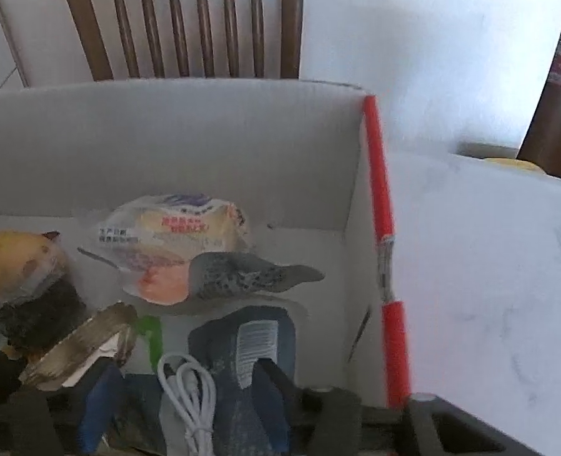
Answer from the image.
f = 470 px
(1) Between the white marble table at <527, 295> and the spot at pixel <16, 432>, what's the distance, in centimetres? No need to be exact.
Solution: The distance is about 31cm.
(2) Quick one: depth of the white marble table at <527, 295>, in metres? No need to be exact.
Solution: Roughly 0.28m.
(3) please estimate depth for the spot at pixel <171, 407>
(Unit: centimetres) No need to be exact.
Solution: Close to 19cm.
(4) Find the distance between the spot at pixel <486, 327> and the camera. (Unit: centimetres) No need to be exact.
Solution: It's about 27cm away.
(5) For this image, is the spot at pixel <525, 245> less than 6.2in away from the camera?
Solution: No
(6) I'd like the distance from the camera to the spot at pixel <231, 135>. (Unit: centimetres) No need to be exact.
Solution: It's 25cm away.
